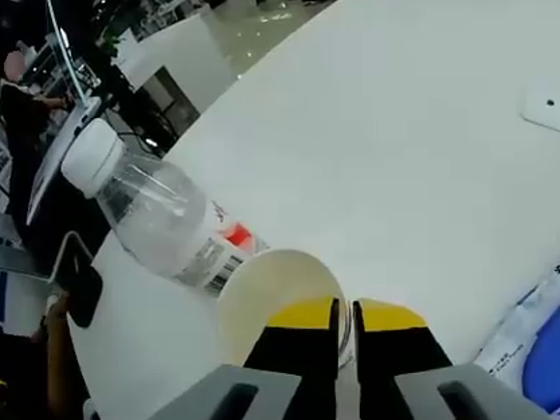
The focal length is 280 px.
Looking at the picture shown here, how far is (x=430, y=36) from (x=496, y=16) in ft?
0.450

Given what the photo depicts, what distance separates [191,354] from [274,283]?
0.517 feet

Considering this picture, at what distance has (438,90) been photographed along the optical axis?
0.822ft

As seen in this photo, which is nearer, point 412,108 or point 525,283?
point 525,283

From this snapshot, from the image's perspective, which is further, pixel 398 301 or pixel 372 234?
pixel 372 234

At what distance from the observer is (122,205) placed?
0.409 ft

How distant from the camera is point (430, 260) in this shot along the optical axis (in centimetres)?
17.7

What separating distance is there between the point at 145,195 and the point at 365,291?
15.4 cm

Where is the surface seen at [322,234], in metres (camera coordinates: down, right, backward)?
(0.020, 0.035, -0.233)

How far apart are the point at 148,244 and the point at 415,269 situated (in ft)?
0.555

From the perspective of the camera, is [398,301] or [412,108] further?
[412,108]

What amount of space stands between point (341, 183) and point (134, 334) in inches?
11.44

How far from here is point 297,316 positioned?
9.7 cm

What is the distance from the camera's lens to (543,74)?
0.187 m

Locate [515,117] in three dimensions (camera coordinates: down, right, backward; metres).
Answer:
(-0.084, 0.217, -0.188)

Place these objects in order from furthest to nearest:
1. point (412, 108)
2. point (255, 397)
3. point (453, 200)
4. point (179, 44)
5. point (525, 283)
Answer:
point (179, 44) → point (412, 108) → point (453, 200) → point (525, 283) → point (255, 397)

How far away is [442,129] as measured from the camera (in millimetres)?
225

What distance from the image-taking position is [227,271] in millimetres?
160

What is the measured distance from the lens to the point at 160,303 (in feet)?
0.931

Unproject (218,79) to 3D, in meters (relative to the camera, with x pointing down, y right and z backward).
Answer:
(-0.855, -0.454, -1.758)

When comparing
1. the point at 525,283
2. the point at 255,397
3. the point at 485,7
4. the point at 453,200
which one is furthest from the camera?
the point at 485,7

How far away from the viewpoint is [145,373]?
246mm

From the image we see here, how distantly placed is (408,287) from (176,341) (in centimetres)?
21.9
